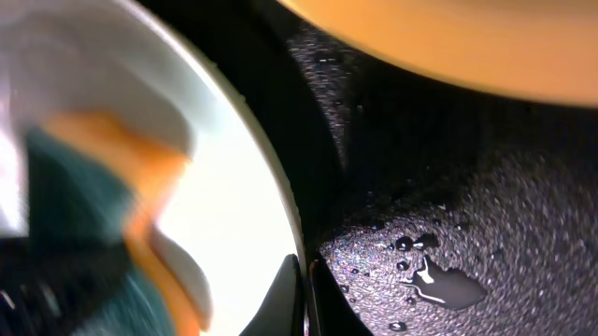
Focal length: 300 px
[request] Camera-to-surface at column 187, row 106 range, in m?
[reply] about 0.095 m
[request] the depth at the surface at column 16, row 270, in m?
[reply] about 0.091 m
[request] Camera distance of the surface at column 160, row 152, in m?
[reply] about 0.109 m
[request] Guess how far the surface at column 555, row 251 is from the lens. Give it in m.
[reply] about 0.080 m
[request] If you measured straight from the surface at column 160, row 152 to the surface at column 555, row 251 with a ruler, what would you get, in m?
[reply] about 0.124 m
[request] Estimate how far from the lens the surface at column 28, row 276 is. Give it in m.
[reply] about 0.092 m
[request] What depth would a depth sensor at the camera report for the surface at column 389, row 256, in m?
[reply] about 0.097 m
